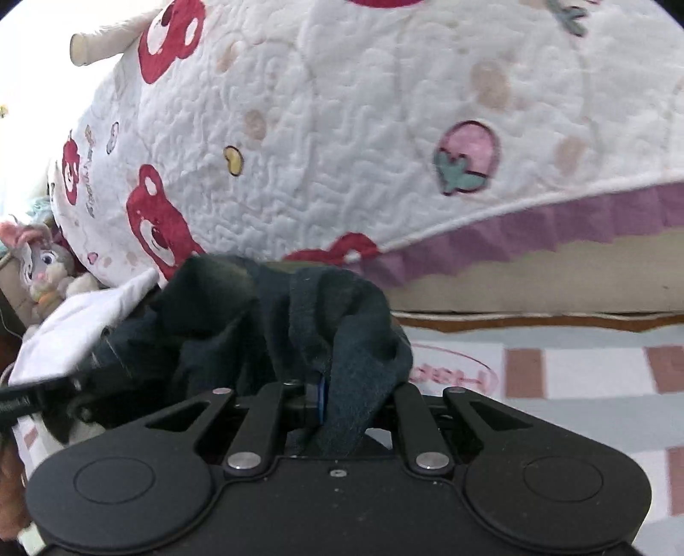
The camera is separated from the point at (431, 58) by 20 cm.
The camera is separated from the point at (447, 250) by 31 cm.
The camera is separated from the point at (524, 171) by 22 cm.
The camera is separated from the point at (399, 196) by 30 cm.
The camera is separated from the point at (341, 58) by 24 cm.
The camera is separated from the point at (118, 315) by 41 cm.
